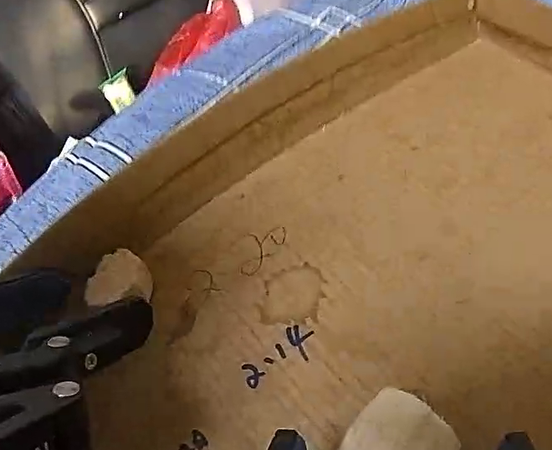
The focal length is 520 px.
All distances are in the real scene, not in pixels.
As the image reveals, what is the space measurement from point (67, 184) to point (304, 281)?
152 mm

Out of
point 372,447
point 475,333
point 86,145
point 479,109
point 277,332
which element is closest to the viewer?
point 372,447

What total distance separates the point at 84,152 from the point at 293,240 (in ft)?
0.504

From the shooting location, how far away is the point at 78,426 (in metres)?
0.108

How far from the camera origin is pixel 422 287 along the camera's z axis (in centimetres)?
17.2

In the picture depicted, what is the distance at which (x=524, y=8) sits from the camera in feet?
0.756

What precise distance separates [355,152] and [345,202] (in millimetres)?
31

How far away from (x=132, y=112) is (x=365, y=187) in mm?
156

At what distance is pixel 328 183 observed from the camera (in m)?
0.218

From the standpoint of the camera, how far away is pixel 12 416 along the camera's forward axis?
101mm

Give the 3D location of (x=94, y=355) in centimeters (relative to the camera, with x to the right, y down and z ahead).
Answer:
(-5.7, 3.7, 14.7)

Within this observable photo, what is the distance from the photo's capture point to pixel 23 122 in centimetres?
91.1

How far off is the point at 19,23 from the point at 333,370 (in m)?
0.983

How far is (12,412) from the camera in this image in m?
0.102

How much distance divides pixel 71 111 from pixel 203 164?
0.831 meters

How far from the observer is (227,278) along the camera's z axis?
0.200m

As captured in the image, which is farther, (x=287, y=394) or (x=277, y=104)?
(x=277, y=104)

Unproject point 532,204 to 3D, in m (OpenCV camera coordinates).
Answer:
(0.099, -0.010, 0.183)

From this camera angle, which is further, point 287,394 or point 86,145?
point 86,145

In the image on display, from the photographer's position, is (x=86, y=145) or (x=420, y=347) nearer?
(x=420, y=347)

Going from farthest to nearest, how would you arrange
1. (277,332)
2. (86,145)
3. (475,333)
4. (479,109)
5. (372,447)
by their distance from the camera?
(86,145), (479,109), (277,332), (475,333), (372,447)

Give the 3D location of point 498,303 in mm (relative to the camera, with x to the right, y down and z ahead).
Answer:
(75, 26, 160)

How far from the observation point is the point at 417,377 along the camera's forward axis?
0.151 meters
